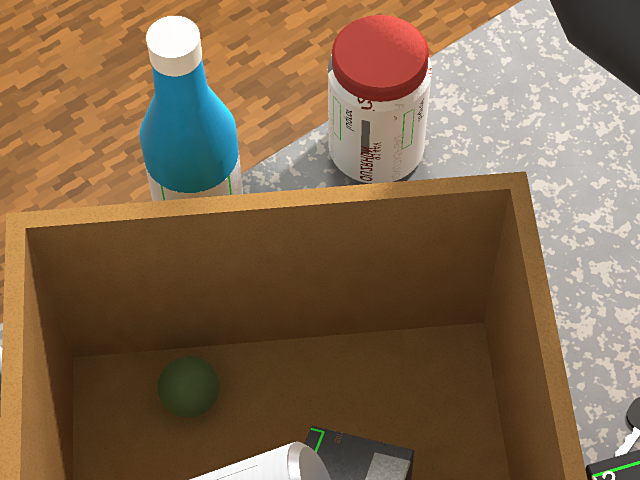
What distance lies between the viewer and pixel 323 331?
36.92 inches

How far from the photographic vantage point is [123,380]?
0.928 metres

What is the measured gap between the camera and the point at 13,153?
206.8 cm

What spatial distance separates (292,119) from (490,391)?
1.215 metres

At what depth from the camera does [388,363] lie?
0.933 m

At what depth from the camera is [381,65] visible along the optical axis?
92.2 centimetres

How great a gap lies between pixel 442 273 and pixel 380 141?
0.395 feet

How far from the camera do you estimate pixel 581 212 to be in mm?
996

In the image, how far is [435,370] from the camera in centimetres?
93.0

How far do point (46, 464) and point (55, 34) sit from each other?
4.842 ft

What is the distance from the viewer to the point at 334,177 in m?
1.013

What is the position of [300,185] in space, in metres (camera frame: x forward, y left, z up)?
(1.010, 0.014, 0.039)

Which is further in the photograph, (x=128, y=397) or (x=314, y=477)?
(x=128, y=397)

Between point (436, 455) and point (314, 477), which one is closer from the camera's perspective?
point (314, 477)

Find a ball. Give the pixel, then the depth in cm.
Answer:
[188, 386], 88.4 cm

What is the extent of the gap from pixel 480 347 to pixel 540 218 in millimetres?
114

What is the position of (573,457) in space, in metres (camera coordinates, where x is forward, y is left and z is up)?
(0.720, -0.131, -0.112)

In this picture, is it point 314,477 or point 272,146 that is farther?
point 272,146
